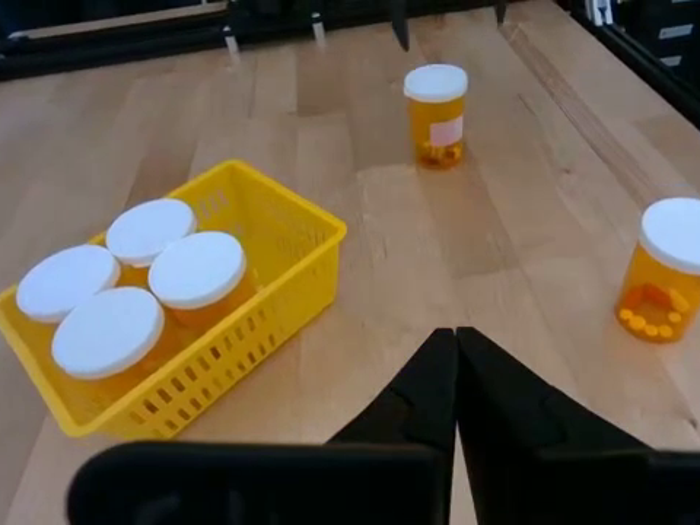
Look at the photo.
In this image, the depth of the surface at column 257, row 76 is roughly 53 centimeters.
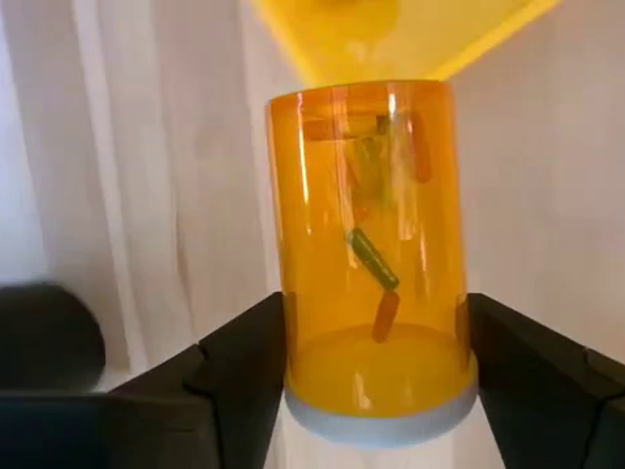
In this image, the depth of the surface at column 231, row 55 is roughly 21 centimeters.
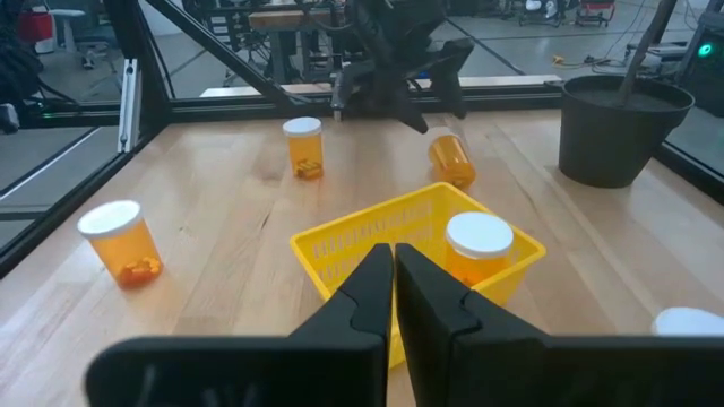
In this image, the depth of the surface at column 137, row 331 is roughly 29 centimeters.
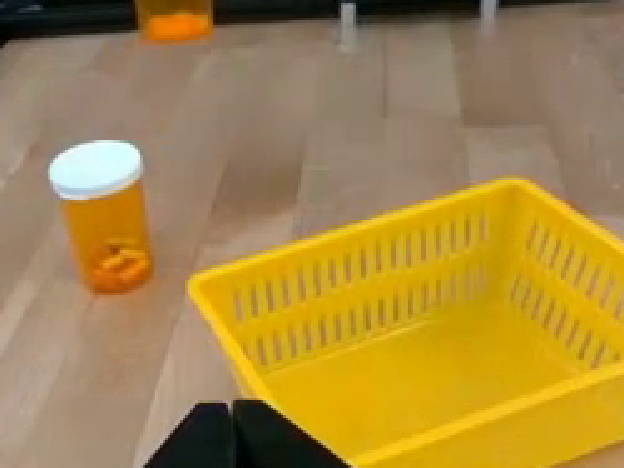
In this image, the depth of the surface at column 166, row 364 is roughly 35 centimeters.
